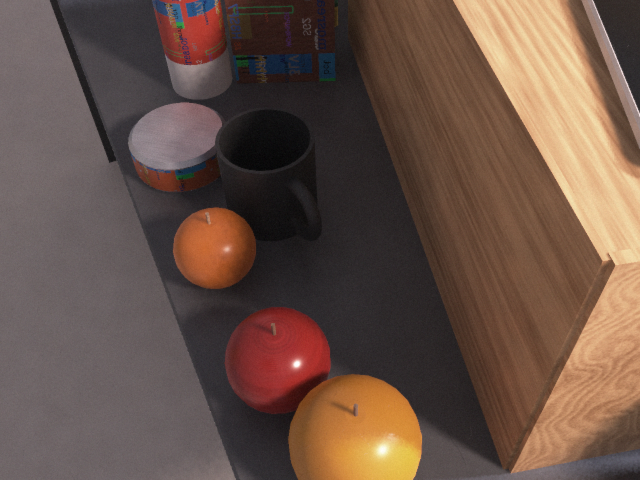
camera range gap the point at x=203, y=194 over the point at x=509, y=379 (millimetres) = 195
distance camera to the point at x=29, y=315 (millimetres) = 1385
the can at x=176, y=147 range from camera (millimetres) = 559
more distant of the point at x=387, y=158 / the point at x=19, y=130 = point at x=19, y=130
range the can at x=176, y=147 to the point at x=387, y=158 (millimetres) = 183
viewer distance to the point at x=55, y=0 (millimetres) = 1340
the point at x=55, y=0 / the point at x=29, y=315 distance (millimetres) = 639
